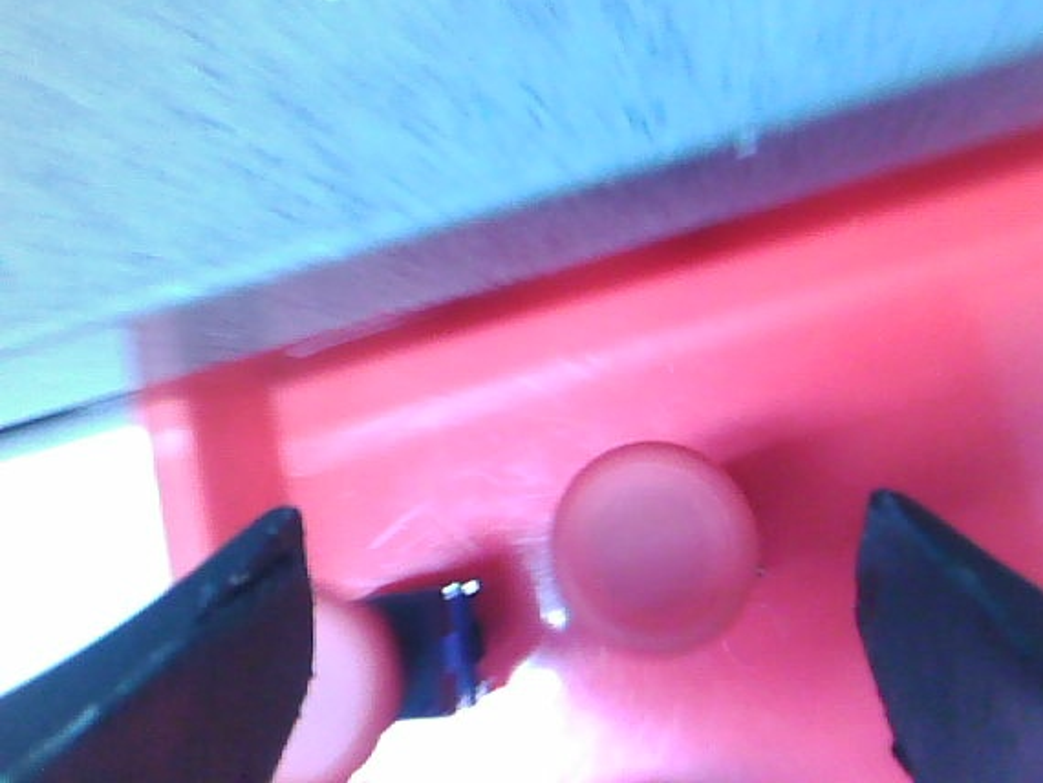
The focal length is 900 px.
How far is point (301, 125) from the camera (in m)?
0.17
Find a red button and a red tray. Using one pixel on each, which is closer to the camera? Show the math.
Red button: pixel (655, 542), depth ≈ 16.4 cm
Red tray: pixel (917, 344), depth ≈ 23.9 cm
Comparison: 16.4 < 23.9
Answer: red button
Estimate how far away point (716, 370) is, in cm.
24.5
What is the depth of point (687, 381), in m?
0.24
